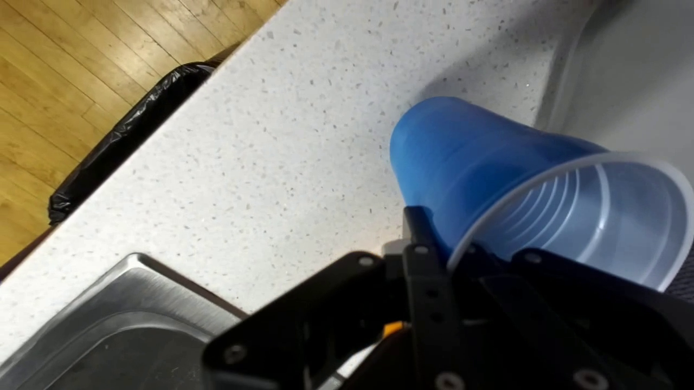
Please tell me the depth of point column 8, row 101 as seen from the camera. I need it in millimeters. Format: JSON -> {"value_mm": 1023}
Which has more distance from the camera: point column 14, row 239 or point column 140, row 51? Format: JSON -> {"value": "point column 14, row 239"}
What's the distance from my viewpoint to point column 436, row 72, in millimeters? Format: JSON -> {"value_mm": 244}
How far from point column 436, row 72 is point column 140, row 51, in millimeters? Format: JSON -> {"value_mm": 1016}
